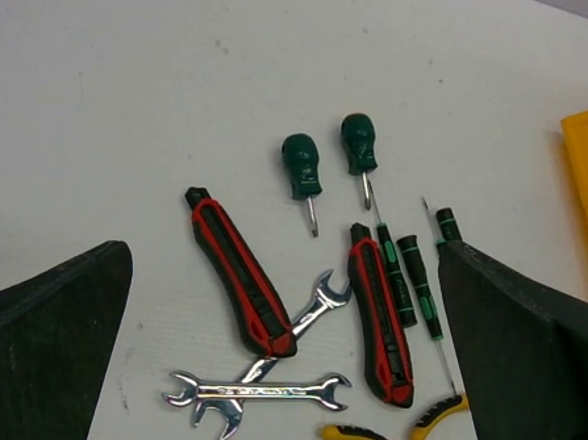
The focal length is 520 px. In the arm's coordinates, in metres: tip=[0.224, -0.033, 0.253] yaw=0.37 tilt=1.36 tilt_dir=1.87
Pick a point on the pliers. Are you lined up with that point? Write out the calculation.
Pliers: pixel (336, 431)
Going straight down, the gripper lands at: (178, 369)
Gap right in the picture ≈ 0.122 m
Gap up in the picture ≈ -0.041 m
Picture right, in the arm's axes = (cos(yaw), sin(yaw)) = (cos(0.37), sin(0.37)) = (0.932, 0.362)
Picture up, in the arm's axes = (-sin(yaw), cos(yaw)) = (-0.362, 0.932)
Move = gap right × picture right + gap up × picture up = 0.122 × (0.932, 0.362) + (-0.041) × (-0.362, 0.932) = (0.129, 0.006) m
Target = tip + move = (0.224, -0.033) + (0.129, 0.006) = (0.353, -0.027) m
Distance to move = √(0.129² + 0.006²) = 0.129 m
Lined up (within 0.02 m)? 0.129 ≥ 0.02, so no
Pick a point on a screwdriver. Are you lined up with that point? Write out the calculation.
Screwdriver: pixel (301, 158)
Going straight down, the gripper lands at: (178, 369)
Gap right in the picture ≈ 0.088 m
Gap up in the picture ≈ 0.183 m
Picture right, in the arm's axes = (cos(yaw), sin(yaw)) = (cos(0.37), sin(0.37)) = (0.932, 0.362)
Picture up, in the arm's axes = (-sin(yaw), cos(yaw)) = (-0.362, 0.932)
Move = gap right × picture right + gap up × picture up = 0.088 × (0.932, 0.362) + 0.183 × (-0.362, 0.932) = (0.016, 0.202) m
Target = tip + move = (0.224, -0.033) + (0.016, 0.202) = (0.240, 0.169) m
Distance to move = √(0.016² + 0.202²) = 0.203 m
Lined up (within 0.02 m)? 0.203 ≥ 0.02, so no
